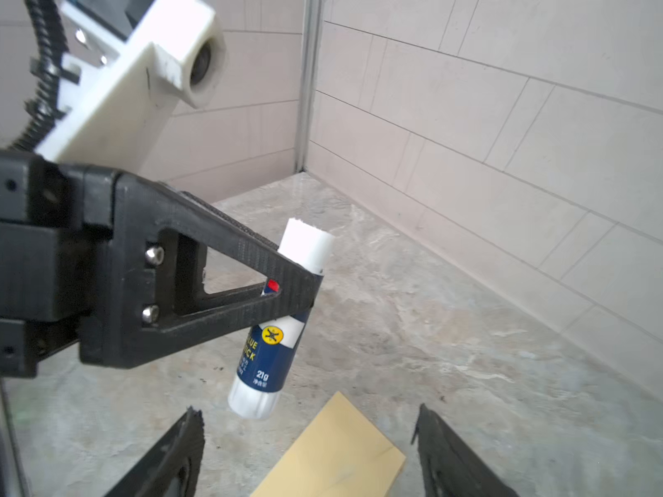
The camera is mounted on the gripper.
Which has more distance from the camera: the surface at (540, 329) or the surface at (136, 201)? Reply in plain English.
I think the surface at (540, 329).
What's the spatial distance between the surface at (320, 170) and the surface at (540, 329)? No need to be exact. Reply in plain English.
Approximately 0.64 m.
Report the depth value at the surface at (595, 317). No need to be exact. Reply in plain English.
0.53 m or so.
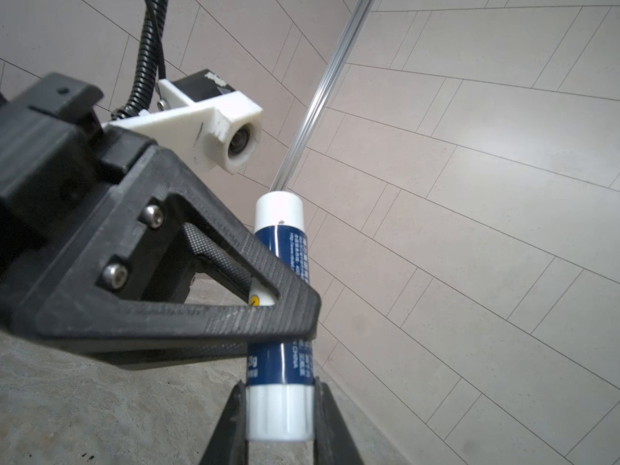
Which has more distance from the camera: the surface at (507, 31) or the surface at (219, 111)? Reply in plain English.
I think the surface at (507, 31).
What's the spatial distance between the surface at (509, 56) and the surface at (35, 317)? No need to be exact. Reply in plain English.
Approximately 0.80 m.
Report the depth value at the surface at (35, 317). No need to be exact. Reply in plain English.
0.06 m or so.
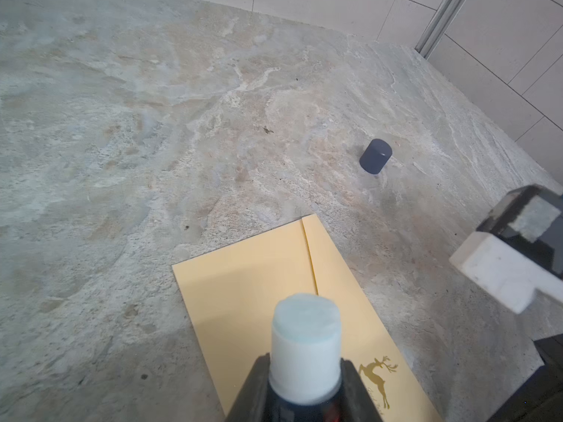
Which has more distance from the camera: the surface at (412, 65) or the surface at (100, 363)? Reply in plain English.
I think the surface at (412, 65).
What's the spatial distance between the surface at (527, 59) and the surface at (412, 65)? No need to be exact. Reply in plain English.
Approximately 0.22 m.
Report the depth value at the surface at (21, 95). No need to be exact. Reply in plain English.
0.20 m or so.
